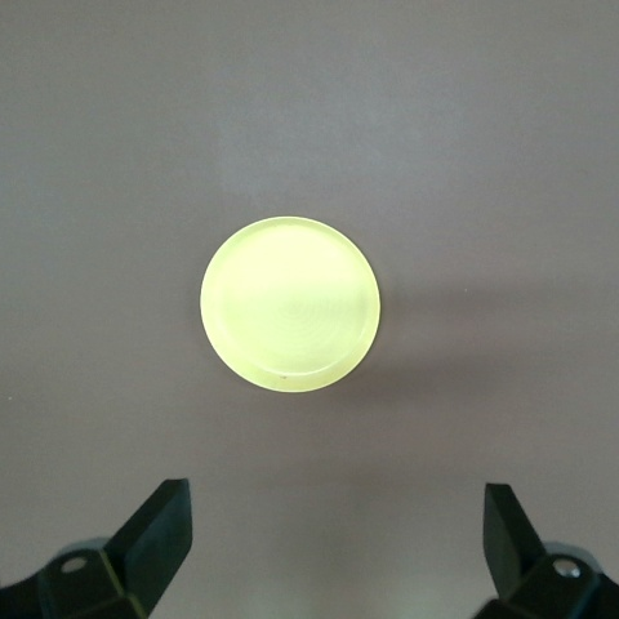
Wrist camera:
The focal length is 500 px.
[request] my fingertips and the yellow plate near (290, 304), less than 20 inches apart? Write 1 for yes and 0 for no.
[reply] 1
